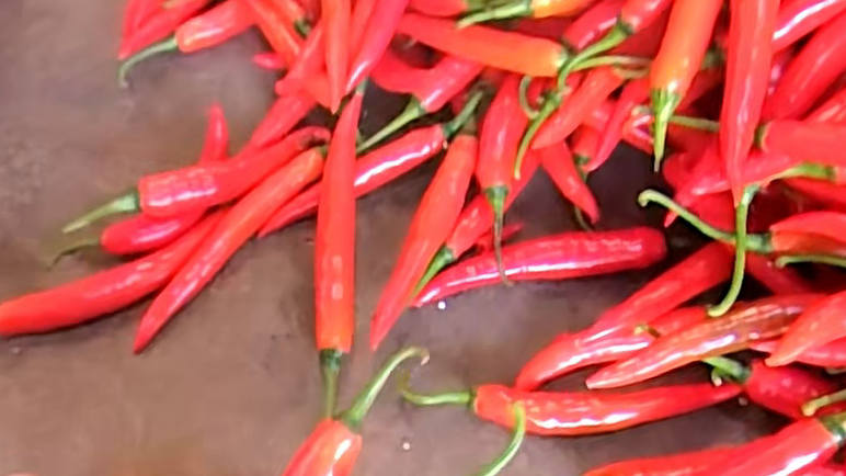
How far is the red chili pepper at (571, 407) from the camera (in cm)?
36.7
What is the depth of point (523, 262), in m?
0.397
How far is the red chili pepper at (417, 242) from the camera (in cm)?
40.7
